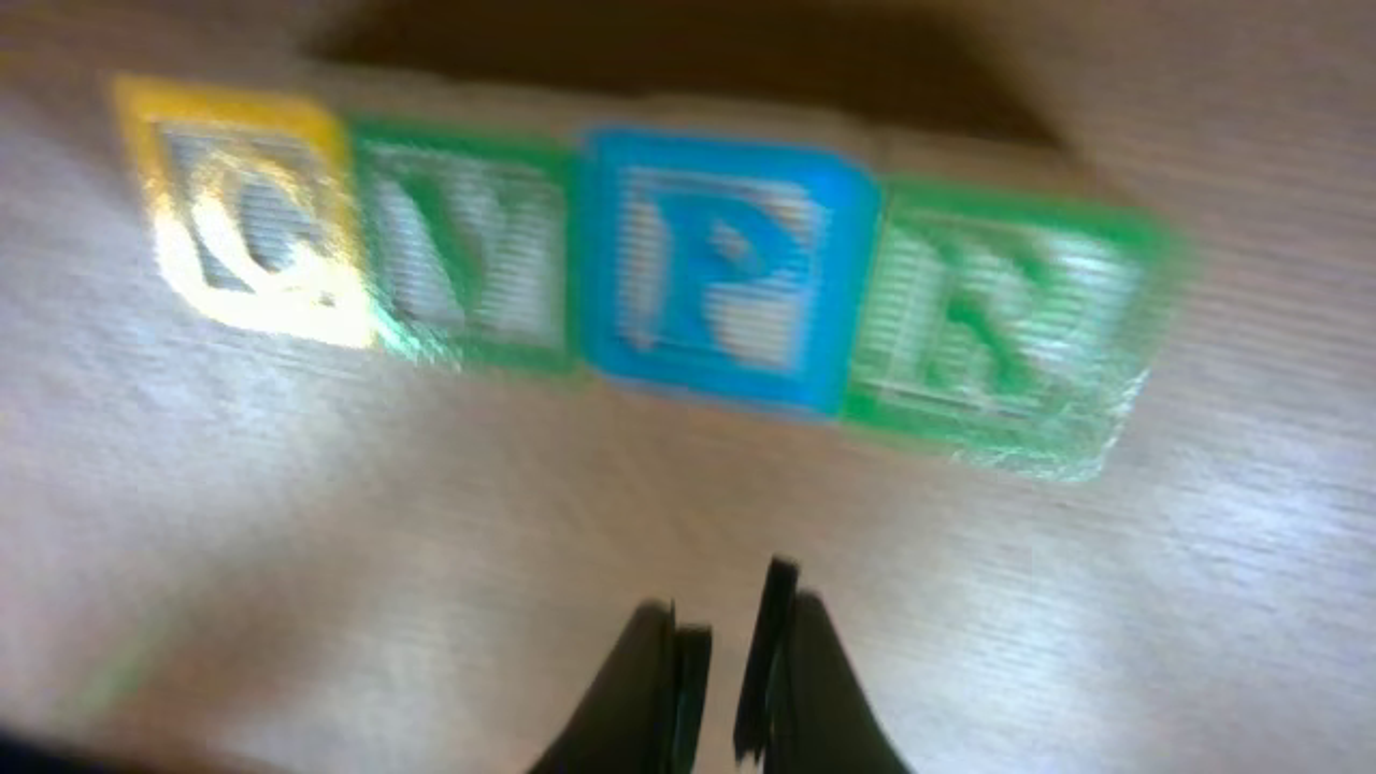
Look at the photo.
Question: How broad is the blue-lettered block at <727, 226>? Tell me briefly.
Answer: About 1.2 inches across.

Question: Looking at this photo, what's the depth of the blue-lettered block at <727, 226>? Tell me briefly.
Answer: Close to 3.0 inches.

